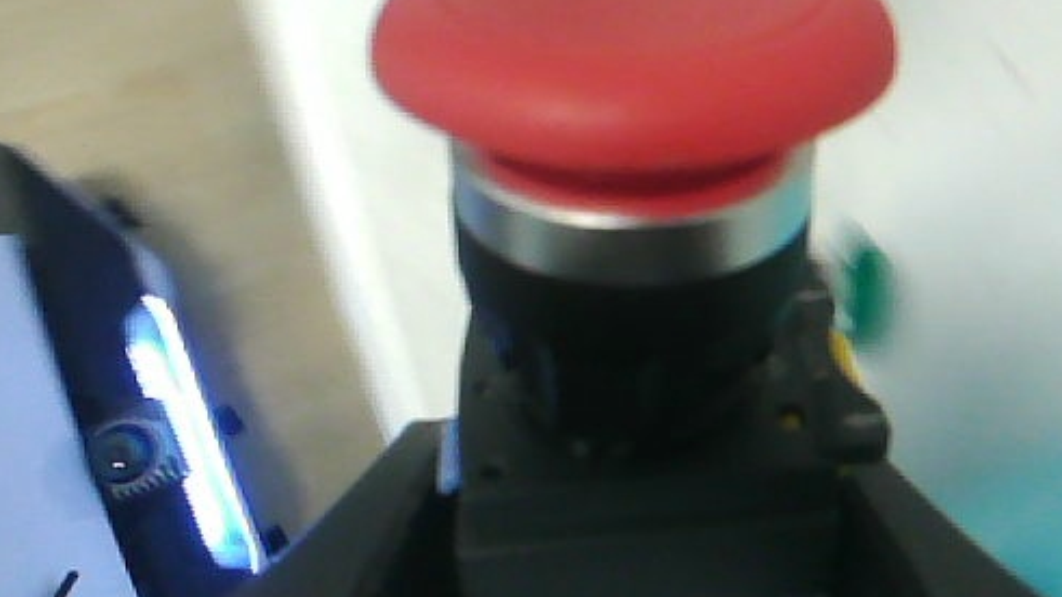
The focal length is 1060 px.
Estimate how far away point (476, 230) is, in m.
0.079
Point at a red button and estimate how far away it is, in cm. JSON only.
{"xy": [604, 52], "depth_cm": 6.9}
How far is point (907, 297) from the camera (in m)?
0.344
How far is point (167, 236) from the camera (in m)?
1.039
